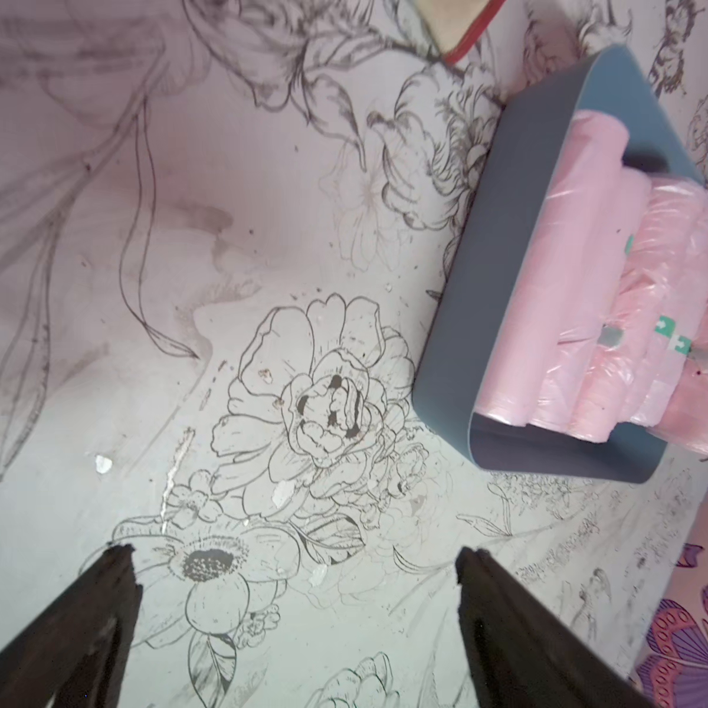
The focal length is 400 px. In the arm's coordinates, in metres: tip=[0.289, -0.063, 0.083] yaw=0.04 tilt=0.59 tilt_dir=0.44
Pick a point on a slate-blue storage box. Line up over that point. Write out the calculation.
Slate-blue storage box: pixel (476, 245)
Going straight down, the gripper lands at: (204, 441)
Error right in the picture ≈ 0.135 m
Error up in the picture ≈ 0.070 m
Picture right, in the arm's axes = (cos(yaw), sin(yaw)) = (cos(0.04), sin(0.04)) = (0.999, 0.040)
Picture up, in the arm's axes = (-sin(yaw), cos(yaw)) = (-0.040, 0.999)
Move = error right × picture right + error up × picture up = 0.135 × (0.999, 0.040) + 0.070 × (-0.040, 0.999) = (0.132, 0.075) m
Goal = tip + move = (0.289, -0.063) + (0.132, 0.075) = (0.421, 0.012) m
Distance to move = √(0.132² + 0.075²) = 0.152 m
Lined up already (within 0.02 m)? 0.152 ≥ 0.02, so no
